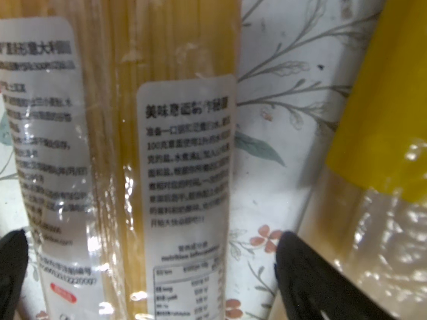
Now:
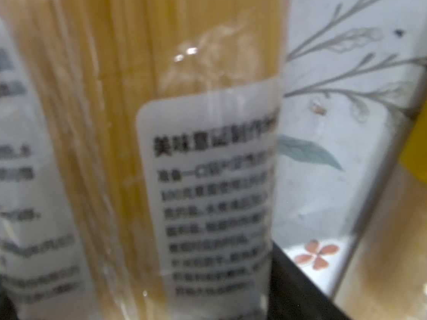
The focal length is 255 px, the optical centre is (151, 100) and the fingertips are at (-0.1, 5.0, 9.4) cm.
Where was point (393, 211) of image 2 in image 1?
[319, 199]
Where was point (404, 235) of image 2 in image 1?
[326, 216]
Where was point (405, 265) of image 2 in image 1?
[326, 243]
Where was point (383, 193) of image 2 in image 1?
[315, 187]
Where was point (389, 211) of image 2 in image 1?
[317, 199]
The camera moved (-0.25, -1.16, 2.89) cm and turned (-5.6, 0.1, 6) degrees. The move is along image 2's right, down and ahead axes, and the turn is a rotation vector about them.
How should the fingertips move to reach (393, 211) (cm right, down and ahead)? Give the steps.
Match in image 1: (319, 199)
Lens distortion: small
Without the rotation = (319, 199) rotated by (5.6, -0.1, -6) degrees = (321, 154)
Parallax in x = 321 - 393 = -72 px
Pixels from centre = 321 - 151 = 170 px
Depth = (focal length * move right - pixels from centre * move ahead) / parallax = (255 * (-0.25) - 170 * 2.89) / (-72) = (-63.75 - 491.3) / (-72) = -555.05 / (-72) = 7.7 cm
Right of the camera: about 7.4 cm
Down from the camera: about 3.2 cm
From the fingertips = (right, down, depth) - fingertips = (7.4, 3.2, 7.7) - (-0.1, 5.0, 9.4) = (7.5, -1.8, -1.7) cm
Is that point where the fingertips would close? no
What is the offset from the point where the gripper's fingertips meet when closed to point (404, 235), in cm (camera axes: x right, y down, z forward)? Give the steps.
Match in image 1: (326, 216)
Lens distortion: small
Without the rotation = (326, 216) rotated by (5.6, -0.1, -6) degrees = (329, 169)
Parallax in x = 329 - 404 = -75 px
Pixels from centre = 329 - 151 = 178 px
Depth = (focal length * move right - pixels from centre * move ahead) / parallax = (255 * (-0.25) - 178 * 2.89) / (-75) = (-63.75 - 514.42) / (-75) = -578.17 / (-75) = 7.7 cm
Right of the camera: about 7.7 cm
Down from the camera: about 3.8 cm
From the fingertips = (right, down, depth) - fingertips = (7.7, 3.8, 7.7) - (-0.1, 5.0, 9.4) = (7.8, -1.2, -1.7) cm
Is that point where the fingertips would close? no
